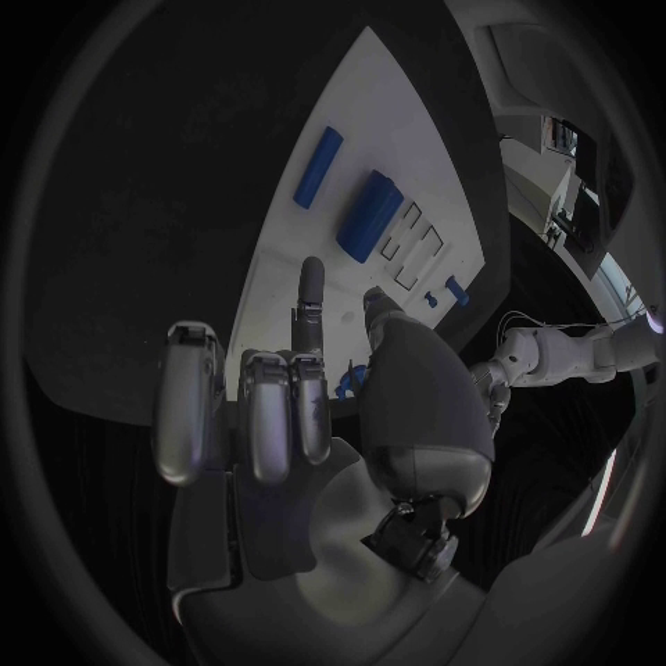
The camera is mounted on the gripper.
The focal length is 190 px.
Say the depth of point (x=258, y=193). Give it in centimeters.

12.3 centimetres.

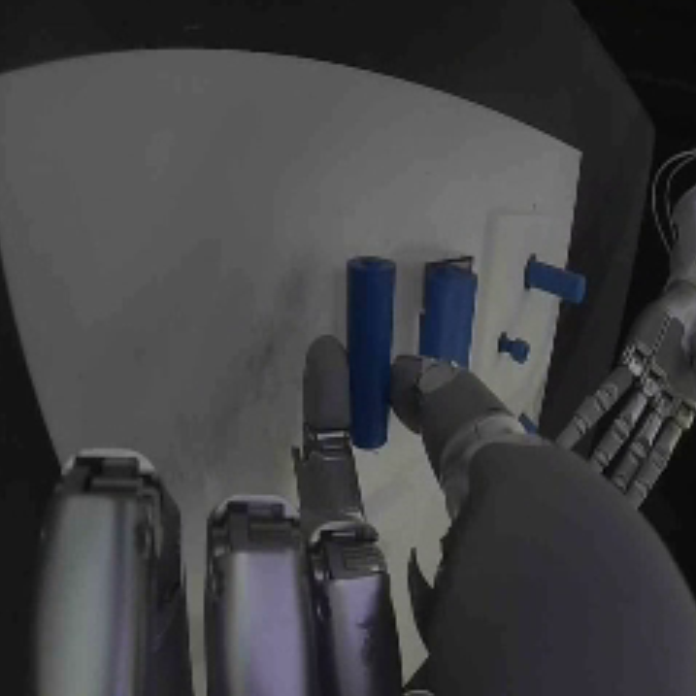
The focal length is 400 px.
Say the depth of point (x=435, y=149). Give it in centimeters.

21.1 centimetres.

